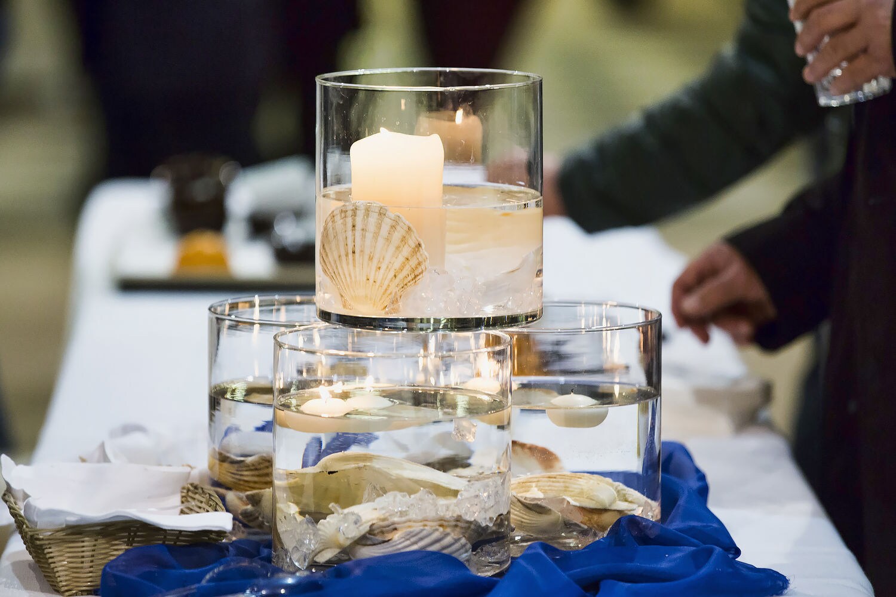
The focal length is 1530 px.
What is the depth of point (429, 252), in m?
1.030
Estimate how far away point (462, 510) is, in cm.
104.1
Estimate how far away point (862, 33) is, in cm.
139.8
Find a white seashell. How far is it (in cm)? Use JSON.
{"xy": [360, 476], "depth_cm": 103.2}
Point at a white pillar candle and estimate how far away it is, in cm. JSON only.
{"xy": [403, 182], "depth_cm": 103.9}
